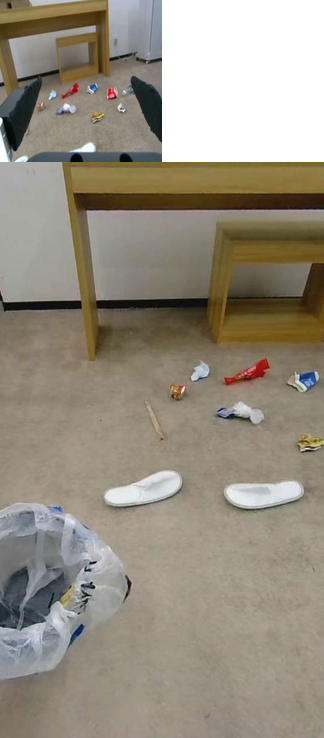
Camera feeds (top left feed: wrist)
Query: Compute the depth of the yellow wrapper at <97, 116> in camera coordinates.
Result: 85.3 cm
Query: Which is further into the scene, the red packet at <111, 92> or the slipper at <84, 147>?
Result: the red packet
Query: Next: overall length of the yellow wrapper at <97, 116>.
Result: 10.7 cm
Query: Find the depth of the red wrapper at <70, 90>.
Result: 123.3 cm
